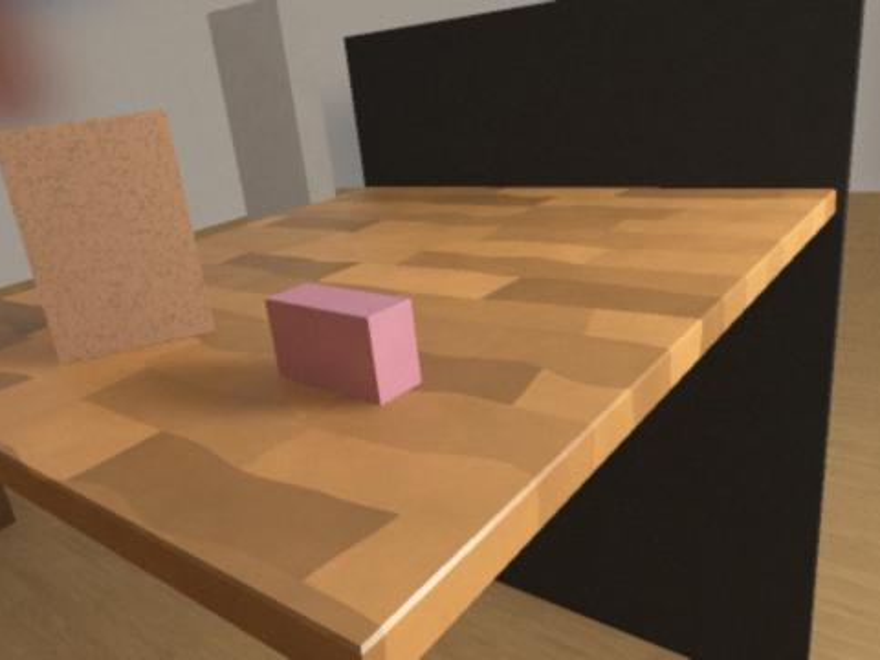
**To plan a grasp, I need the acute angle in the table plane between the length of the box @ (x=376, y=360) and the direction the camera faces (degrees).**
48°.

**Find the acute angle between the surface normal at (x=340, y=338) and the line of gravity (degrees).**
90°.

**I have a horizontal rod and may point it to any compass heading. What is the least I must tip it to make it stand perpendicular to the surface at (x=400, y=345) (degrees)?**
0°.

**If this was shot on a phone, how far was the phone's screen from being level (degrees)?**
70°.

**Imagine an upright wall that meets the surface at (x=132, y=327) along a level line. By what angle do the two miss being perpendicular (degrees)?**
90°.

